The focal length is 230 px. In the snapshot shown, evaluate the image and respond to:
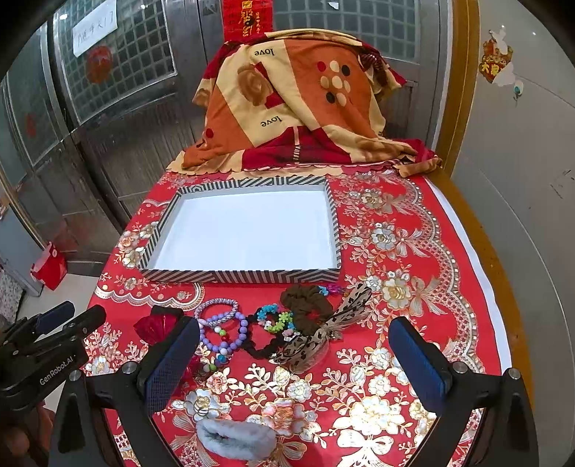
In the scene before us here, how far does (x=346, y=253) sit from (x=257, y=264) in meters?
0.143

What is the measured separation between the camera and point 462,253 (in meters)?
0.334

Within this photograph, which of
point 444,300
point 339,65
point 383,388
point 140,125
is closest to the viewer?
point 383,388

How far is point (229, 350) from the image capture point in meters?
0.253

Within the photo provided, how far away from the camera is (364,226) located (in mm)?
397

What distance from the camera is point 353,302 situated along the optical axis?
0.254 m

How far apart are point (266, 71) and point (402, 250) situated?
58.6cm

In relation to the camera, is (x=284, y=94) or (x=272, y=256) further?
(x=284, y=94)

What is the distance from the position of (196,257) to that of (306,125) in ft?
1.425

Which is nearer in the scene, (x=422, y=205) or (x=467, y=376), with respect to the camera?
(x=467, y=376)

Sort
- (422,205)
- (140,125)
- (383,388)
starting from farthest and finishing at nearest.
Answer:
1. (140,125)
2. (422,205)
3. (383,388)

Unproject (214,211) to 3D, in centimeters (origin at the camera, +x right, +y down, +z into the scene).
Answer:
(-15.1, -4.7, 45.2)

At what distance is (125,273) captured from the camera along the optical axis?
1.189 ft

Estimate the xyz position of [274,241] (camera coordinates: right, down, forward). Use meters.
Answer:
(-0.021, 0.013, 0.384)

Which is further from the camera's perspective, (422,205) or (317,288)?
(422,205)

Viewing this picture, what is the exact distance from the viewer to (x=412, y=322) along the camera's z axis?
263mm

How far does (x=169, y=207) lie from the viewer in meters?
0.431

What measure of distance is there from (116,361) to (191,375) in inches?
5.81

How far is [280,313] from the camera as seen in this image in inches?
11.19

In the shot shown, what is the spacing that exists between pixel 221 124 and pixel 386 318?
2.019 ft

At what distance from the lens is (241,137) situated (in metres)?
0.588

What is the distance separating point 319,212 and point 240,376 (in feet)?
1.025

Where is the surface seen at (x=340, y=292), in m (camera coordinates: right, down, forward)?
(0.075, 0.082, 0.307)
